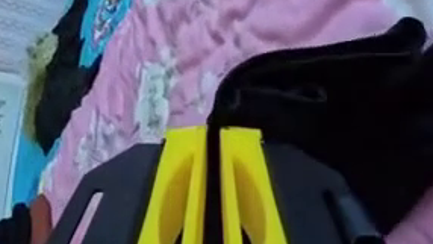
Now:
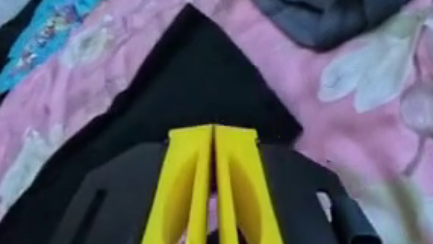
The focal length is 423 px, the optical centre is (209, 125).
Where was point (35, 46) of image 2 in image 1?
[105, 14]
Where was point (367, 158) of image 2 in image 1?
out of view
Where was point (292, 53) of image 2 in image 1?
out of view
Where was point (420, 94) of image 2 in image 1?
out of view
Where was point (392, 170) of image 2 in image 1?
out of view
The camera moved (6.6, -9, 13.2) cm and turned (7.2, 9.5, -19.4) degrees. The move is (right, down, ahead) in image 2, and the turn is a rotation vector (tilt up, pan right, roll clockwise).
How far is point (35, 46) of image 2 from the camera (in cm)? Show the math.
Same point in image 1: (105, 14)
Lens distortion: too large to triangulate
Depth by eye: about 113.9 cm
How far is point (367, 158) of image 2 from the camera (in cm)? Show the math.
Same point in image 1: out of view, so can't triangulate
Depth by eye: about 24.5 cm
